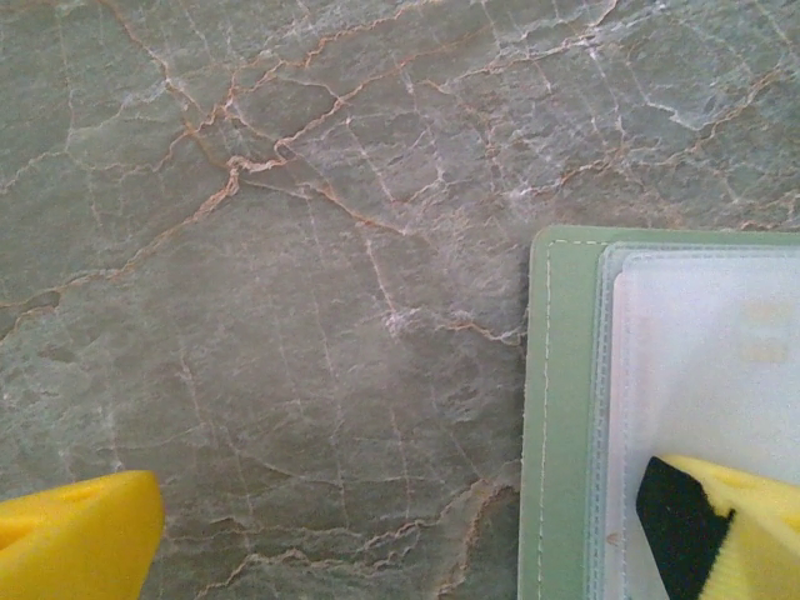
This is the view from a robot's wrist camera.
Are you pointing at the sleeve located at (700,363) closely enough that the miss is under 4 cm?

No

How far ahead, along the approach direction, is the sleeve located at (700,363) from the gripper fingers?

12 mm

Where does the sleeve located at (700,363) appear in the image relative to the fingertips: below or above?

Above

